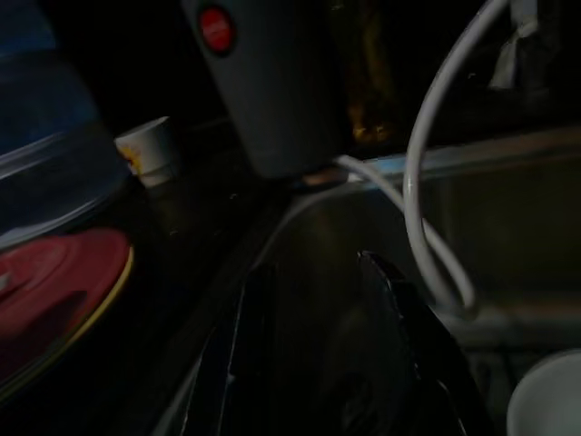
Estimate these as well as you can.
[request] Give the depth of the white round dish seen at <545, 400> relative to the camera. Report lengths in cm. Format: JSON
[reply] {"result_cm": 29.8}
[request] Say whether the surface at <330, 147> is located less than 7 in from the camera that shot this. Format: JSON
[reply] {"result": false}
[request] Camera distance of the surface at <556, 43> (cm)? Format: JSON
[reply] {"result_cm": 29.8}
